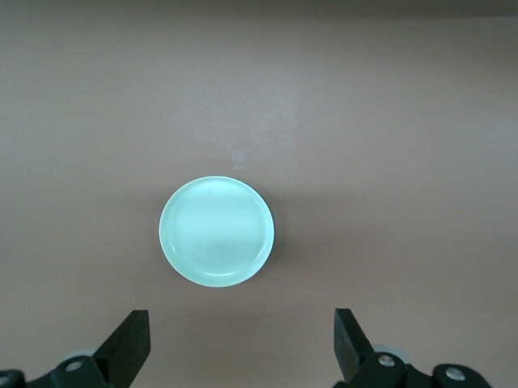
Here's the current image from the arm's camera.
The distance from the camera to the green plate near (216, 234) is 52.2 cm.
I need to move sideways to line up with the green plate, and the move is 6.5 cm left.
